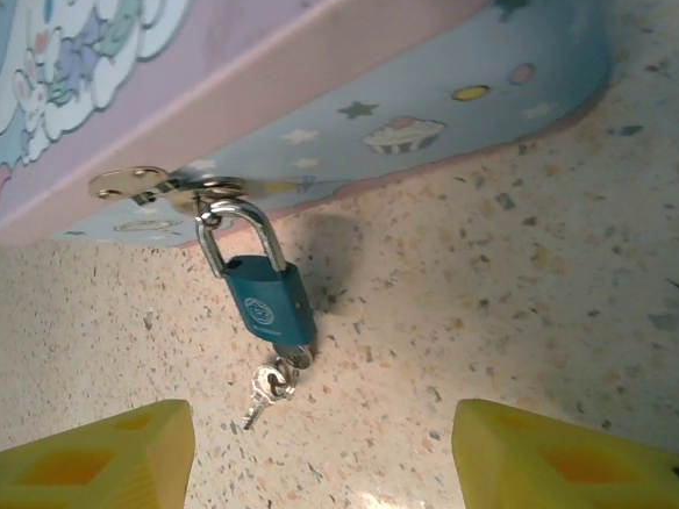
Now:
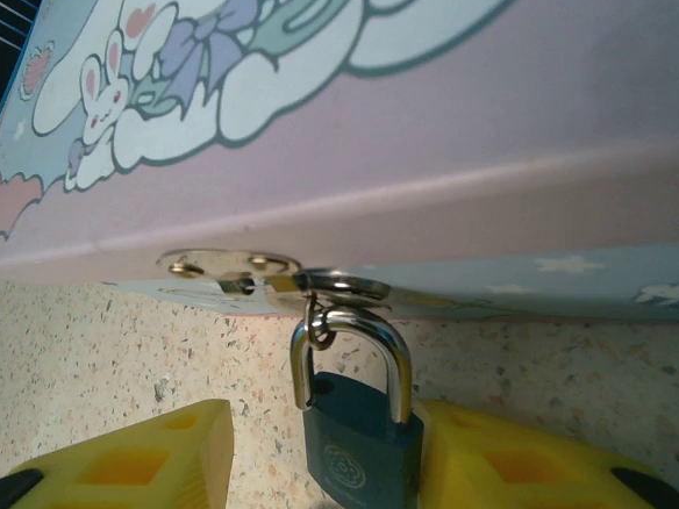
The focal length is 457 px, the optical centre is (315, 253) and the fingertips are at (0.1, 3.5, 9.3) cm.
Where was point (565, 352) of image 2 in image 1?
[389, 204]
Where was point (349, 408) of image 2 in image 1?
[251, 272]
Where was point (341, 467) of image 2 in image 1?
[257, 312]
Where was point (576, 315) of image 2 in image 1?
[378, 175]
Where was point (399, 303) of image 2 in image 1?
[268, 195]
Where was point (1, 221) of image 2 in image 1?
out of view
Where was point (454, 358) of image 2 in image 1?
[329, 229]
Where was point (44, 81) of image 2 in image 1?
out of view
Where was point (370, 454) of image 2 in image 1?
[268, 295]
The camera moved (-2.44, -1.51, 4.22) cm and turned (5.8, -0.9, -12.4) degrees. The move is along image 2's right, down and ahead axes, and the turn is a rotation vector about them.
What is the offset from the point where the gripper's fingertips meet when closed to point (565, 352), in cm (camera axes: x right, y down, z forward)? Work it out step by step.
Same point in image 1: (389, 204)
Lens distortion: small
Without the rotation = (389, 204) rotated by (-5.8, 0.9, 12.4) degrees = (400, 268)
Shift in x = 400 - 565 = -165 px
Pixels from centre = 400 - 315 = 85 px
Depth = (focal length · move right - pixels from centre · move ahead) / shift = (457 · (-2.44) - 85 · 4.22) / (-165) = (-1115.08 - 358.7) / (-165) = -1473.78 / (-165) = 8.9 cm
Right of the camera = (x - centre x) · depth / focal length = (565 - 315) · 8.9 / 457 = 4.9 cm
Down from the camera = (y - centre y) · depth / focal length = (352 - 253) · 8.9 / 457 = 1.9 cm
Offset = (right, down, depth) - fingertips = (4.9, 1.9, 8.9) - (0.1, 3.5, 9.3) = (4.8, -1.6, -0.4) cm
Between the fingers? maybe
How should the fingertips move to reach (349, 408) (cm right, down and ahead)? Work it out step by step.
Same point in image 1: (251, 272)
Lens distortion: small
Without the rotation = (251, 272) rotated by (-5.8, 0.9, 12.4) degrees = (250, 305)
Shift in y = 305 - 408 = -103 px
Pixels from centre = 305 - 253 = 52 px
Depth = (focal length · move down - pixels from centre · move ahead) / shift = (457 · (-1.51) - 52 · 4.22) / (-103) = (-690.07 - 219.44) / (-103) = -909.51 / (-103) = 8.8 cm
Right of the camera = (x - centre x) · depth / focal length = (349 - 315) · 8.8 / 457 = 0.7 cm
Down from the camera = (y - centre y) · depth / focal length = (408 - 253) · 8.8 / 457 = 3.0 cm
Offset = (right, down, depth) - fingertips = (0.7, 3.0, 8.8) - (0.1, 3.5, 9.3) = (0.6, -0.5, -0.5) cm
Between the fingers? yes
